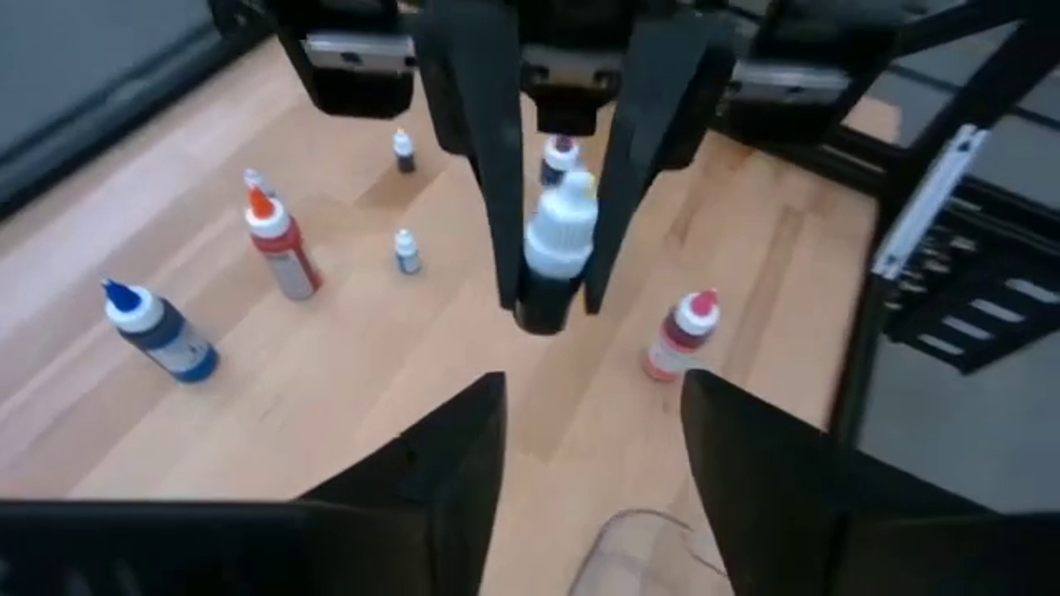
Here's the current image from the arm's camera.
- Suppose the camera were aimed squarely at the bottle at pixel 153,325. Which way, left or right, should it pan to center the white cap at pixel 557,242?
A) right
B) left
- A
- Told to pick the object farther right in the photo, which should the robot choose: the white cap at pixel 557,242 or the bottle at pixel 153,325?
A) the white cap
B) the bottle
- A
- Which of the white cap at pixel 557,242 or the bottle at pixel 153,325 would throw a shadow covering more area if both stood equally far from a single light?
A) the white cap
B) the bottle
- B
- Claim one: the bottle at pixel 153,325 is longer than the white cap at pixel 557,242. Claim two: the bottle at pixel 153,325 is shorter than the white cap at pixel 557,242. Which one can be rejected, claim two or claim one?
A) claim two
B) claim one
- A
